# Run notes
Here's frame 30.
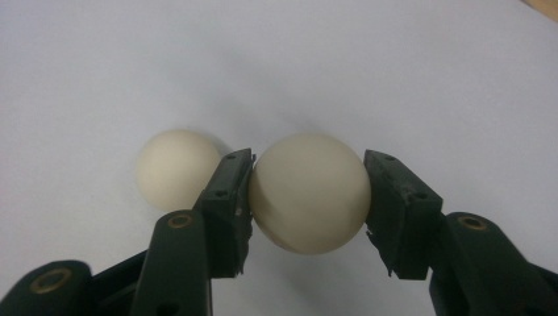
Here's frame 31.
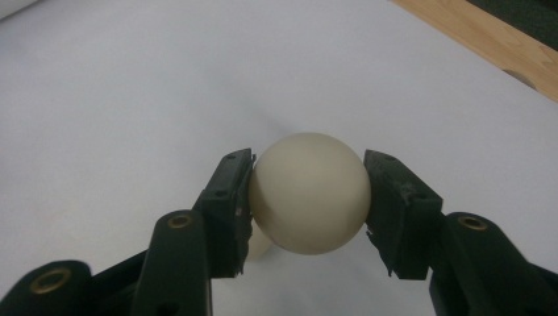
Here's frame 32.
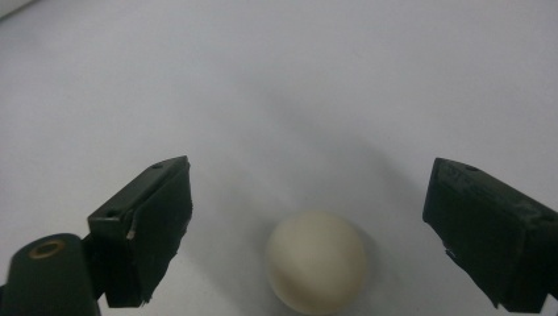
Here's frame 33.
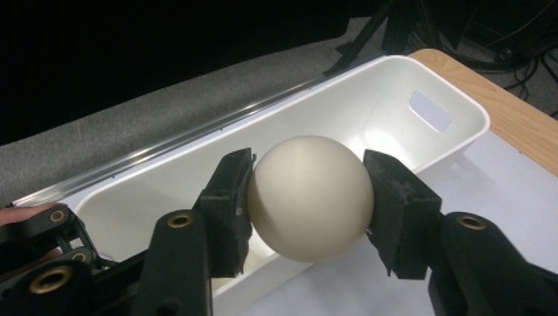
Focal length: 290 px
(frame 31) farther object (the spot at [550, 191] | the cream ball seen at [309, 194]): spot at [550, 191]
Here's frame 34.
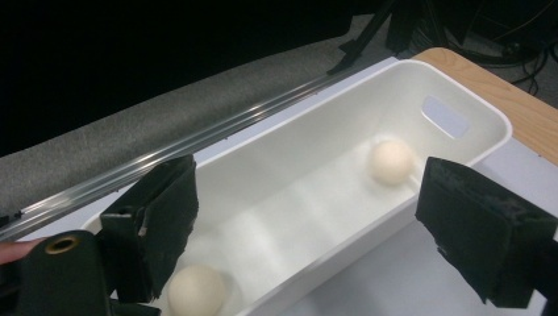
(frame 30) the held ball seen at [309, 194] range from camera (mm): 68
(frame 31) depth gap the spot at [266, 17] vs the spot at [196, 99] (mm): 41
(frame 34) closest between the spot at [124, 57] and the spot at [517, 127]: spot at [517, 127]
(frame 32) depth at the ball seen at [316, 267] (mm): 99
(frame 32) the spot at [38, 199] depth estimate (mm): 149
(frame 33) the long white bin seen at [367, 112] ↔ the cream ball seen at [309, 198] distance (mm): 229
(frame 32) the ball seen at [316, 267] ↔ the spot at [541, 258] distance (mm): 60
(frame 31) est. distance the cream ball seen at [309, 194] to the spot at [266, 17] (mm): 241
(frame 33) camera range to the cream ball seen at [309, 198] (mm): 81
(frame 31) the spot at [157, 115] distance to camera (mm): 216
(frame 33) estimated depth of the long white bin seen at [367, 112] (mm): 288
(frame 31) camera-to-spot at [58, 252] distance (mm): 174
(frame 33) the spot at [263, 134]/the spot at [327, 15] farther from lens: spot at [327, 15]
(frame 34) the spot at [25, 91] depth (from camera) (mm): 968
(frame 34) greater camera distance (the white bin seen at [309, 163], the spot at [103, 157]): spot at [103, 157]
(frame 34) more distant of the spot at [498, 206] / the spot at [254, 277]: spot at [254, 277]
